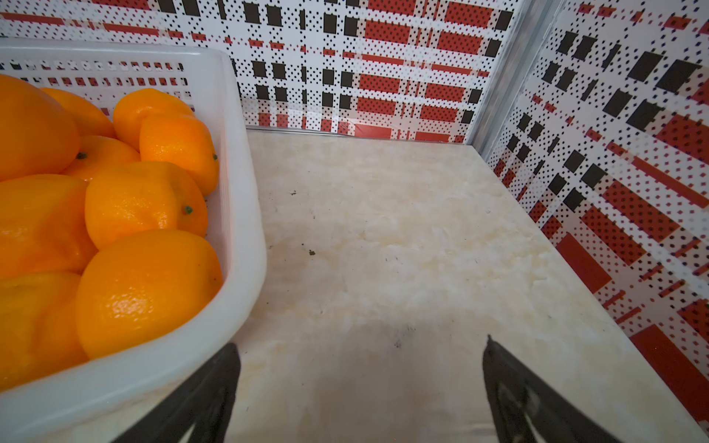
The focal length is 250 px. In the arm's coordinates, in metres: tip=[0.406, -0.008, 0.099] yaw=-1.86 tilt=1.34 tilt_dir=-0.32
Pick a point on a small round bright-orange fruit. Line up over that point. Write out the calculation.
Small round bright-orange fruit: pixel (149, 102)
Going straight down, the gripper lands at: (339, 427)
Gap right in the picture: about -0.204 m
Gap up in the picture: about 0.208 m
Picture right, in the arm's axes = (cos(yaw), sin(yaw)) = (cos(-1.86), sin(-1.86)) = (-0.285, -0.958)
Picture up, in the arm's axes = (-sin(yaw), cos(yaw)) = (0.958, -0.285)
Move = gap right * picture right + gap up * picture up = -0.204 * (-0.285, -0.958) + 0.208 * (0.958, -0.285) = (0.257, 0.136) m
Goal = tip + move = (0.406, -0.008) + (0.257, 0.136) = (0.663, 0.128) m
Length of the move = sqrt(0.257^2 + 0.136^2) = 0.291 m
Lined up before the move (within 0.02 m)? 0.291 >= 0.02, so no
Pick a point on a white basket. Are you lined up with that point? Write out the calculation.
White basket: pixel (102, 71)
Going straight down, the gripper lands at: (339, 427)
Gap right in the picture: about -0.273 m
Gap up in the picture: about 0.248 m
Picture right, in the arm's axes = (cos(yaw), sin(yaw)) = (cos(-1.86), sin(-1.86)) = (-0.285, -0.958)
Picture up, in the arm's axes = (-sin(yaw), cos(yaw)) = (0.958, -0.285)
Move = gap right * picture right + gap up * picture up = -0.273 * (-0.285, -0.958) + 0.248 * (0.958, -0.285) = (0.315, 0.191) m
Goal = tip + move = (0.406, -0.008) + (0.315, 0.191) = (0.721, 0.183) m
Length of the move = sqrt(0.315^2 + 0.191^2) = 0.368 m
Lined up (within 0.02 m)? 0.368 >= 0.02, so no
